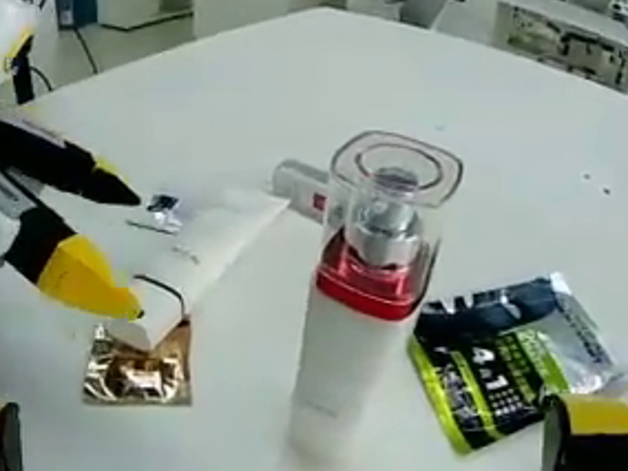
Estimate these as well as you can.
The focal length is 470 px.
Would nudging the camera rightward bring the green packet seen at 492,352 closer to the middle of the view? yes
An arm moving in from the image's right side grabs the first object it reaches horizontally. Which is it, the green packet seen at 492,352 or the bottle seen at 392,182? the green packet
Suppose a laser rangefinder on the camera measures both. Which reflection returns sooner, the bottle seen at 392,182 or the green packet seen at 492,352? the bottle
